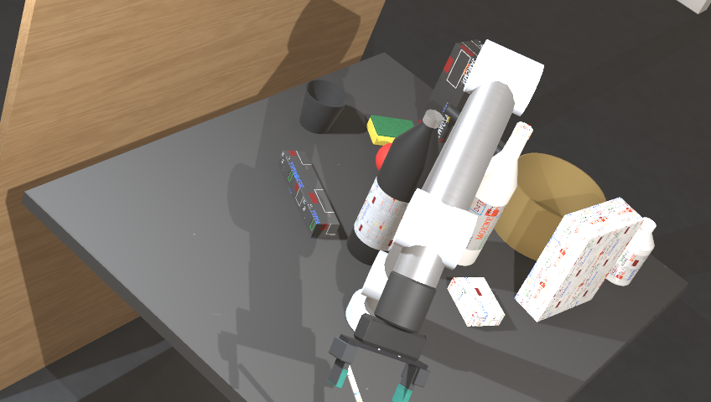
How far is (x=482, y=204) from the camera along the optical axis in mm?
2097

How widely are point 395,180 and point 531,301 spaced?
0.364m

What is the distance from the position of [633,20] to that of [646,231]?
2.847 meters

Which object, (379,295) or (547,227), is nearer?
(379,295)

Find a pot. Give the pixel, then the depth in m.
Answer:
(547, 191), 2.409 m

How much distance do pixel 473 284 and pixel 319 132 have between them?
1.521 ft

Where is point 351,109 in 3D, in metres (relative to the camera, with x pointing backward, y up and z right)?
(-2.453, 0.190, -0.008)

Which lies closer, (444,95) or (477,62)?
(477,62)

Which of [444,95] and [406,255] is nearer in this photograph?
[406,255]

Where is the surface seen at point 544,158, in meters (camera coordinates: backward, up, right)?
(-2.363, 0.085, 0.378)

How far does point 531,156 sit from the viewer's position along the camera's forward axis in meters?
2.345

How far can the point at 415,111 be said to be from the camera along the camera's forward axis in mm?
2532

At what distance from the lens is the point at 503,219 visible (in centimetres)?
228.1

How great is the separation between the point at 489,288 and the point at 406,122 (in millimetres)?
467

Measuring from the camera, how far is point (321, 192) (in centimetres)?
214.8

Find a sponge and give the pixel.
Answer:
(386,129)

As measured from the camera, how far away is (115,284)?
186.5 cm

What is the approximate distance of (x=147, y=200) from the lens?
6.625ft

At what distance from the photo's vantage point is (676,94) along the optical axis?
14.859 feet
